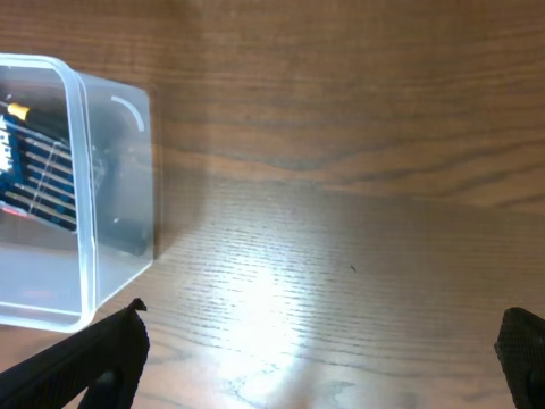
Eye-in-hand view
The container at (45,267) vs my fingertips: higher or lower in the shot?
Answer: higher
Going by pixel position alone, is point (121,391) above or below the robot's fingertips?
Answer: below
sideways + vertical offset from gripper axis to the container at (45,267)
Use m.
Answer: 0.276 meters left, 0.140 meters down
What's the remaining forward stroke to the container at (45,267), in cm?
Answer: 23.3 centimeters
